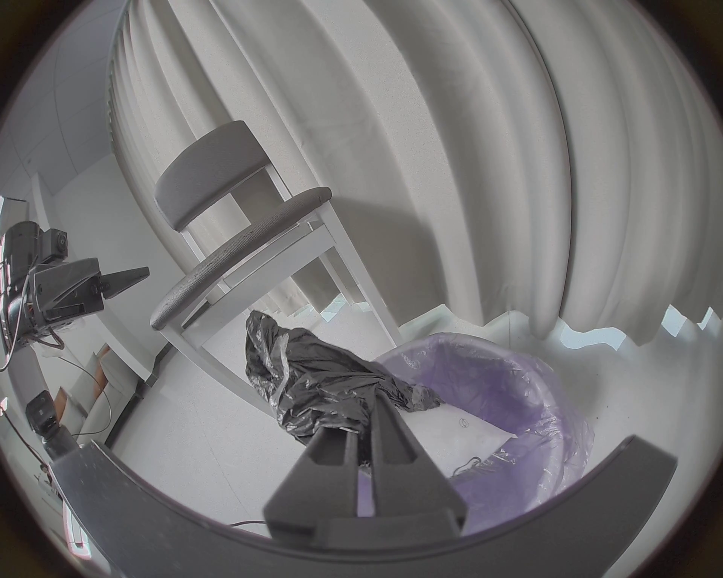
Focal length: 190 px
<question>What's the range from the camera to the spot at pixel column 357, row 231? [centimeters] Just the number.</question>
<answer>41</answer>
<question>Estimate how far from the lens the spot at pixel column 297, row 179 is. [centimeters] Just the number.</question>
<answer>48</answer>
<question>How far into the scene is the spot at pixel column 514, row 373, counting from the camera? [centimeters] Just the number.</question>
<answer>15</answer>
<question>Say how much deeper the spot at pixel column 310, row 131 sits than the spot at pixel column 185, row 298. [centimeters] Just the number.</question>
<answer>8</answer>
